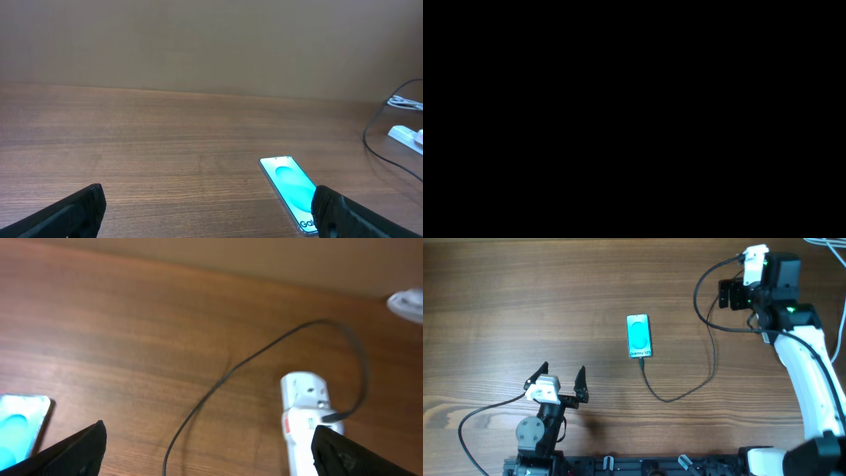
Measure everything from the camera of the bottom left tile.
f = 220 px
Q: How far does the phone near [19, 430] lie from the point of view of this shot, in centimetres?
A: About 28.5 centimetres from the camera.
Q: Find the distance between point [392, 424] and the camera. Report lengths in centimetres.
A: 33.3 centimetres, roughly.
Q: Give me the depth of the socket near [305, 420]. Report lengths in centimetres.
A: Close to 26.9 centimetres.
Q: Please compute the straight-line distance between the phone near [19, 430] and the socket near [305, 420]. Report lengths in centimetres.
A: 37.6 centimetres
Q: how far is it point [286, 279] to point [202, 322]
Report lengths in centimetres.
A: roughly 19.5 centimetres
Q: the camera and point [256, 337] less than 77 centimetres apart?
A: yep
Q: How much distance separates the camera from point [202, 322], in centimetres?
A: About 38.0 centimetres from the camera.
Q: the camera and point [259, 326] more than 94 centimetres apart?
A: nope
